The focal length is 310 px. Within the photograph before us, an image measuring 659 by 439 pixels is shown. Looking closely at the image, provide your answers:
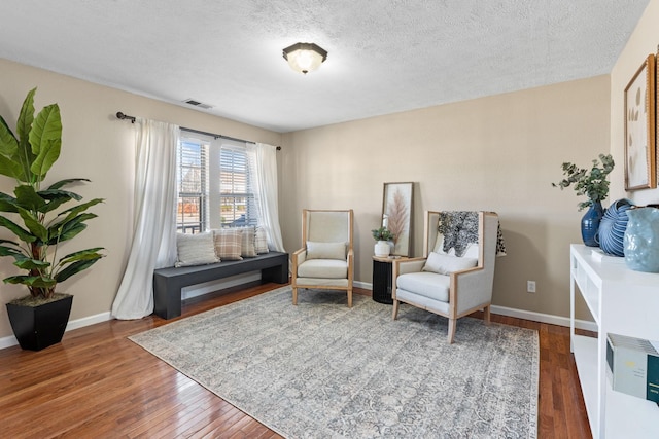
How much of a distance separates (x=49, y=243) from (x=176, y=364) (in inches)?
60.7

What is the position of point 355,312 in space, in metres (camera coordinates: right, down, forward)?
(0.29, 1.02, 3.40)

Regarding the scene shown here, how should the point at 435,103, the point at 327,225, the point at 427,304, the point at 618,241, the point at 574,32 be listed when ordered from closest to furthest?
1. the point at 618,241
2. the point at 574,32
3. the point at 427,304
4. the point at 435,103
5. the point at 327,225

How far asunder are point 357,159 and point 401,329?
239 centimetres

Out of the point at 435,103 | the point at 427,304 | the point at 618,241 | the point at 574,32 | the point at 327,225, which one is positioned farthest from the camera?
the point at 327,225

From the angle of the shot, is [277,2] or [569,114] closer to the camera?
[277,2]

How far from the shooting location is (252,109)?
3871mm

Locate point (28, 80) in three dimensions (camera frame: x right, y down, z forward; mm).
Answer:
(-2574, -1188, 2629)

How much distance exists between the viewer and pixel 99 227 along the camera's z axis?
308 cm

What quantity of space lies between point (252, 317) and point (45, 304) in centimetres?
170

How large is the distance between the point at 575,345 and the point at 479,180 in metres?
1.79

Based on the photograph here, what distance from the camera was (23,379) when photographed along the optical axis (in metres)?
2.08

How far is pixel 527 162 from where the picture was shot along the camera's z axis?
314 cm

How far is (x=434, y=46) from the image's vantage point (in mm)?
2303

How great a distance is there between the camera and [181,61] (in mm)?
2551

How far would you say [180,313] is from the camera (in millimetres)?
3312

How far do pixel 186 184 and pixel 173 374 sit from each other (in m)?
2.45

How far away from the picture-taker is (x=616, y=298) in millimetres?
1183

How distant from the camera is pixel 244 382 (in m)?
2.06

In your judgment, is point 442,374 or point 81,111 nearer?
point 442,374

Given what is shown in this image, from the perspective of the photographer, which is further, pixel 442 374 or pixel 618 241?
pixel 442 374

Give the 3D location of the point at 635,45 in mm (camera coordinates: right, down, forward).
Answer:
(2039, -1158, 2047)

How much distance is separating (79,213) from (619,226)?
13.4 feet
